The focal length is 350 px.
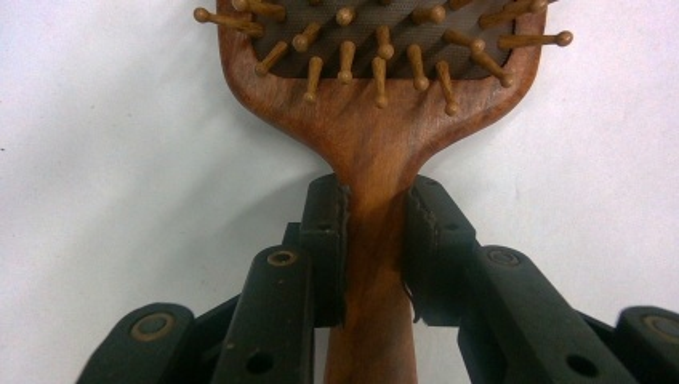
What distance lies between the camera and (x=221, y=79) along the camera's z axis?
104 millimetres

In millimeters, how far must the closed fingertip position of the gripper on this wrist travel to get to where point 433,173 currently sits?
24

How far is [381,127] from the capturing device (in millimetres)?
79

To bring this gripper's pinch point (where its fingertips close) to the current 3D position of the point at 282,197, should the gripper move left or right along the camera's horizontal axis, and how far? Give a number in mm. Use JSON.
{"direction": "left", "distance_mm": 27}

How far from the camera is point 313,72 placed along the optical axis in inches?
2.94

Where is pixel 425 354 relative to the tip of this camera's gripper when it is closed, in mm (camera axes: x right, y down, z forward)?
(19, 46, 1)

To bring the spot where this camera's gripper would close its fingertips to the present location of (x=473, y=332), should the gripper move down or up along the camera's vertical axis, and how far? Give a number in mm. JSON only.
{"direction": "down", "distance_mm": 20}

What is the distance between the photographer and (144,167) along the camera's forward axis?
0.353 ft

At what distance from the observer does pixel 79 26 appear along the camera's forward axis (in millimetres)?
103

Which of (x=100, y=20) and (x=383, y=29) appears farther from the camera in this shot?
(x=100, y=20)

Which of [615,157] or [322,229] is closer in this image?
[322,229]

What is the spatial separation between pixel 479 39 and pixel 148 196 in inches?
4.04

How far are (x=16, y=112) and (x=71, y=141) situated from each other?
0.02 metres

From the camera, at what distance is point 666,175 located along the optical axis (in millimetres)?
106

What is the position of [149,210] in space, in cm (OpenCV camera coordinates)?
(-6.0, 0.6, 10.9)

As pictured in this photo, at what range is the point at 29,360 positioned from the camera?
0.381 ft

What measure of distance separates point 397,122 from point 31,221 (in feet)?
0.39

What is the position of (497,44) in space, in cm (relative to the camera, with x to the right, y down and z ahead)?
(3.4, -3.2, 7.5)

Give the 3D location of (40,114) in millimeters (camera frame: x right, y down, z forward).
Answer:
(-92, -24, 106)

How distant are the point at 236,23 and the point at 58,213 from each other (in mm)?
87

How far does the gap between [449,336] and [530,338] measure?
0.07 m

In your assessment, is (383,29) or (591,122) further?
(591,122)

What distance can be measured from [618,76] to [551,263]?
6.0 centimetres

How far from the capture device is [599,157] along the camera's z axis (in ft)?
0.35

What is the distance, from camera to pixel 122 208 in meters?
0.11
